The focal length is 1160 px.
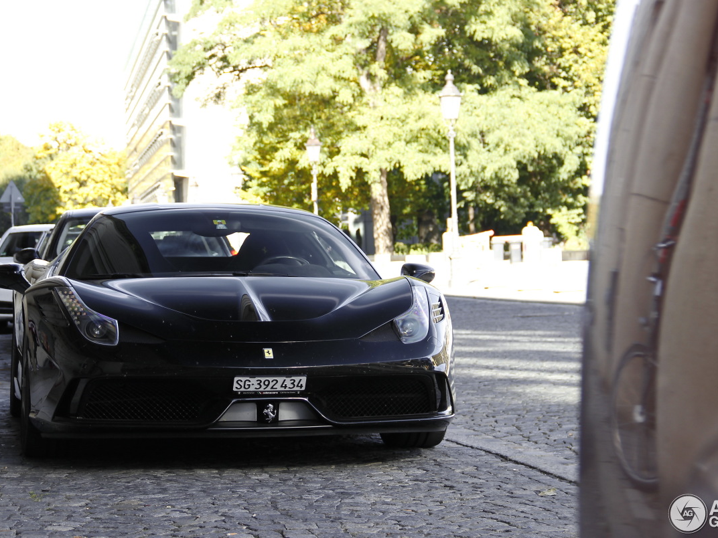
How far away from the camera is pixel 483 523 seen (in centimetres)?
440

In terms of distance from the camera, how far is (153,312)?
17.2 ft

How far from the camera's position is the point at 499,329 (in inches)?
561

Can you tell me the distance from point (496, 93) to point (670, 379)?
39269mm

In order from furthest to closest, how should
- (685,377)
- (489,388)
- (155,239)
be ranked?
(489,388) → (155,239) → (685,377)

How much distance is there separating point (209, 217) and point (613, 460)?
5214mm

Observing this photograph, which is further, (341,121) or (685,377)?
(341,121)

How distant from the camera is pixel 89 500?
481 centimetres

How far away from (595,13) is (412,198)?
1061cm

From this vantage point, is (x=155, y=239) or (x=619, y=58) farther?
(x=155, y=239)

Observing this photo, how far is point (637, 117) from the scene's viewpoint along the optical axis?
1.49m

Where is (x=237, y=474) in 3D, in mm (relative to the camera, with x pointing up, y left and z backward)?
(-958, 565, -5397)

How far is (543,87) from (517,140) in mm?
9873

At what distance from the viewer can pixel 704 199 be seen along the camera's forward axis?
4.20ft

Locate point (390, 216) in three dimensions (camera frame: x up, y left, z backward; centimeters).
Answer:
(202, -120, -4475)

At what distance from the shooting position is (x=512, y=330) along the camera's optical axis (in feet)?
45.8

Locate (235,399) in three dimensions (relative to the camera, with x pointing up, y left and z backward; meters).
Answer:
(-0.57, 0.55, -5.12)

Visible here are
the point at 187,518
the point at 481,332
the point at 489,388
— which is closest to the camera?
the point at 187,518

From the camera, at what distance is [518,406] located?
7.69 meters

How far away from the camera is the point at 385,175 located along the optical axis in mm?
39990

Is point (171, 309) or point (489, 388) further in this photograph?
point (489, 388)

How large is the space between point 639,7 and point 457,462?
4376 mm

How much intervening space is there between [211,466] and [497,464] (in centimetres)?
139
